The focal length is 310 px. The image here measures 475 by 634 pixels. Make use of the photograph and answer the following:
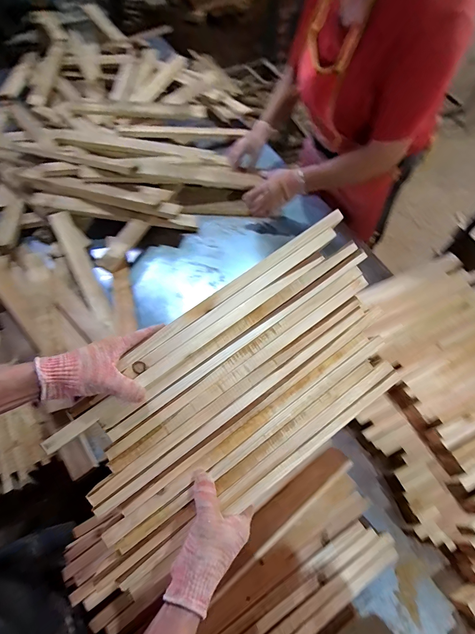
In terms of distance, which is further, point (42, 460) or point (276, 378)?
point (42, 460)

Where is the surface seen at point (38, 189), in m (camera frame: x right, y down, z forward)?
(-0.619, -0.392, 0.981)

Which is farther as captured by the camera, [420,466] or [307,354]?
[420,466]

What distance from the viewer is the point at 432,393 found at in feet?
2.27

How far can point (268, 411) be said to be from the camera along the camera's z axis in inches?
18.16

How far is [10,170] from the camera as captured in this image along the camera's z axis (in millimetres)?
1026

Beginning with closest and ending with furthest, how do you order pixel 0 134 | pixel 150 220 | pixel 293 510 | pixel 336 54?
pixel 293 510
pixel 336 54
pixel 150 220
pixel 0 134

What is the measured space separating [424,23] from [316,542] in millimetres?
1051

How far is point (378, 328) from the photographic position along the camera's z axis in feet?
2.52

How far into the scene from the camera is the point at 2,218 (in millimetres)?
1007

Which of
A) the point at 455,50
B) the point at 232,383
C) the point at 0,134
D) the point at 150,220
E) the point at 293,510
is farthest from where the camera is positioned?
the point at 0,134

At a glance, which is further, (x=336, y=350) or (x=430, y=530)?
(x=430, y=530)

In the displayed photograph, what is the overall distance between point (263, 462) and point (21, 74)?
5.844ft

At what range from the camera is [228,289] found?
1.636 feet

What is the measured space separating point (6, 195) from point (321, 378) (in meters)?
1.16

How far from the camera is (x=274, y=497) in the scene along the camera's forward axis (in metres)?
0.59

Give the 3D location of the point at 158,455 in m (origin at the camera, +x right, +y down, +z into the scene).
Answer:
(-0.111, 0.196, 0.423)

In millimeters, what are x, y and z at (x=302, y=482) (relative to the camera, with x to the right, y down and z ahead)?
(126, 323, 591)

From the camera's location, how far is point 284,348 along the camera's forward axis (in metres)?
0.49

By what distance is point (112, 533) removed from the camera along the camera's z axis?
39.1 centimetres

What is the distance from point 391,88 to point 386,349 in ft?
1.98

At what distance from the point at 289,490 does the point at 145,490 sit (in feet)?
1.00

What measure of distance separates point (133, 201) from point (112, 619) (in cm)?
96.0
